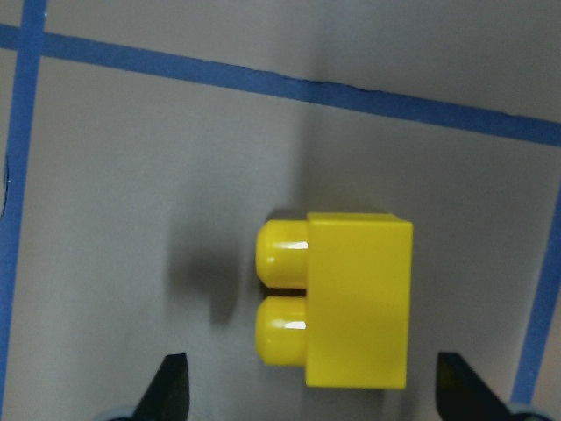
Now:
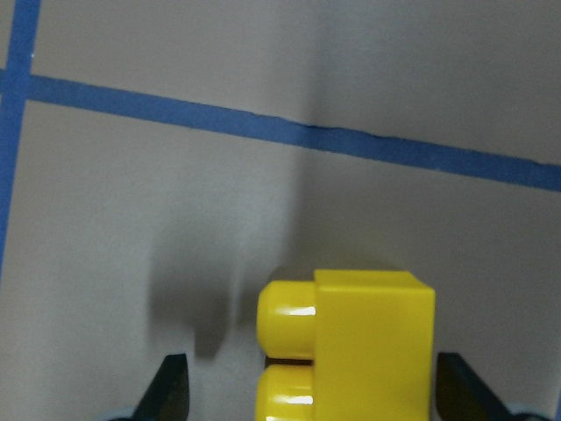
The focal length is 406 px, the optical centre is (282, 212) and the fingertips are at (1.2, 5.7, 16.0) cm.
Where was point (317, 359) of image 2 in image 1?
[309, 286]
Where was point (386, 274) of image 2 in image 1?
[371, 215]
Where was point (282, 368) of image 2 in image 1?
[279, 298]
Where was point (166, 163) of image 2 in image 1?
[172, 115]
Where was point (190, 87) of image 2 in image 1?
[192, 44]
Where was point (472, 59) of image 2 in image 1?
[449, 17]
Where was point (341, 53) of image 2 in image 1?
[330, 12]
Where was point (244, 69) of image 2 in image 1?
[241, 27]
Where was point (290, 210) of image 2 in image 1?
[285, 159]
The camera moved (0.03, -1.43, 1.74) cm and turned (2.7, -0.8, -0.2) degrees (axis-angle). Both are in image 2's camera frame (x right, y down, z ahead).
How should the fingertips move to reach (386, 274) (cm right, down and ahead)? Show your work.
Same point in image 1: (371, 215)
Lens distortion: small
Corrected for the turn = (371, 215) rotated by (-2.7, 0.8, 0.2) degrees = (377, 235)
Disparity in y = 235 - 274 = -39 px
Pixels from centre = 235 - 212 = 23 px
Depth = (focal length * move down - pixels from centre * move ahead) / disparity = (406 * (-1.43) - 23 * 1.74) / (-39) = (-580.58 - 40.02) / (-39) = -620.6 / (-39) = 15.9 cm
Right of the camera = (x - centre x) * depth / focal length = (386 - 282) * 15.9 / 406 = 4.1 cm
Down from the camera = (y - centre y) * depth / focal length = (274 - 212) * 15.9 / 406 = 2.4 cm
Offset = (right, down, depth) - fingertips = (4.1, 2.4, 15.9) - (1.2, 5.7, 16.0) = (2.9, -3.3, -0.1) cm
Between the fingers? no
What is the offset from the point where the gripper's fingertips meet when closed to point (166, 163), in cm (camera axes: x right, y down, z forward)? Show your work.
Same point in image 1: (172, 115)
Lens distortion: small
Corrected for the turn = (172, 115) rotated by (-2.7, 0.8, 0.2) degrees = (179, 135)
Disparity in y = 135 - 163 = -28 px
Pixels from centre = 135 - 212 = -77 px
Depth = (focal length * move down - pixels from centre * move ahead) / disparity = (406 * (-1.43) - (-77) * 1.74) / (-28) = (-580.58 - (-133.98)) / (-28) = -446.6 / (-28) = 16.0 cm
Right of the camera = (x - centre x) * depth / focal length = (166 - 282) * 16.0 / 406 = -4.6 cm
Down from the camera = (y - centre y) * depth / focal length = (163 - 212) * 16.0 / 406 = -1.9 cm
Offset = (right, down, depth) - fingertips = (-4.6, -1.9, 16.0) - (1.2, 5.7, 16.0) = (-5.8, -7.6, 0.0) cm
Between the fingers? no
